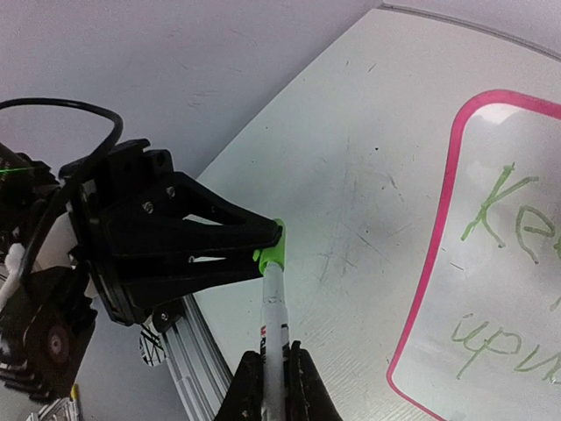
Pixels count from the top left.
Q1. Which one is less deep in the scene, pixel (181, 186) or pixel (365, 223)?
Options: pixel (365, 223) | pixel (181, 186)
A1. pixel (181, 186)

Q2. Let me know whether pixel (347, 290) is farther from the camera than 62cm.
Options: Yes | No
A2. No

Q3. Work out which of pixel (173, 262) and pixel (51, 403) is closer to the camera.
Options: pixel (51, 403) | pixel (173, 262)
A3. pixel (51, 403)

Q4. I'm wondering how far pixel (156, 60) is from pixel (347, 290).
Options: 21.3cm | 49.9cm | 32.6cm
A4. 49.9cm

